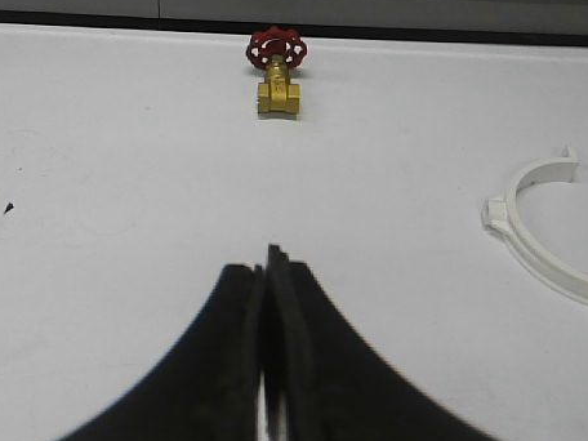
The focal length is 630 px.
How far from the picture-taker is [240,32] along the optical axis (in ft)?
1.910

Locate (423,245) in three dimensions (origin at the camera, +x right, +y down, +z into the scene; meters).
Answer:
(0.087, 0.016, 0.434)

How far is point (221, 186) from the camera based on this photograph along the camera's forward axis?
1.481 feet

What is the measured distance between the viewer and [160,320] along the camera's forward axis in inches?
14.79

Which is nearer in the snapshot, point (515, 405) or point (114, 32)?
point (515, 405)

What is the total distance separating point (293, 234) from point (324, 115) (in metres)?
0.130

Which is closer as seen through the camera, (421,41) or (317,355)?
(317,355)

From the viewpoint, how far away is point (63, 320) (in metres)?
0.369

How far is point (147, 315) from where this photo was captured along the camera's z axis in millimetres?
377

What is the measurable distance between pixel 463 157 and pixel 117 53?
0.307 m

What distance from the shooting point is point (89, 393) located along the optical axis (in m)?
0.343

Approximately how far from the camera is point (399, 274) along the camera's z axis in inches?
16.37

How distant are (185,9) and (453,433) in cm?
55.0

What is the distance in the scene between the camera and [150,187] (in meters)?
0.443

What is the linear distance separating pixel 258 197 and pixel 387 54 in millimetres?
221

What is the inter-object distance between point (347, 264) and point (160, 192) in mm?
139

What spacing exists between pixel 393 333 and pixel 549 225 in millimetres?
153

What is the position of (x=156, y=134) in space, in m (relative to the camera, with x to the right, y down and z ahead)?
(-0.106, -0.066, 0.481)

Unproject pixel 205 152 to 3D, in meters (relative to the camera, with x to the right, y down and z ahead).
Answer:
(-0.067, -0.051, 0.472)

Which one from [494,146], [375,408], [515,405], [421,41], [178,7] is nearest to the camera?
[375,408]

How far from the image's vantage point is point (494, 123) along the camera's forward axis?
1.728ft

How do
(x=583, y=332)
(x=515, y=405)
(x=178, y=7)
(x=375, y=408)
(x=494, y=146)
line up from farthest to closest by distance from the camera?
(x=178, y=7) → (x=494, y=146) → (x=583, y=332) → (x=515, y=405) → (x=375, y=408)

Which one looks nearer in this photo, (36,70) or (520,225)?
(520,225)
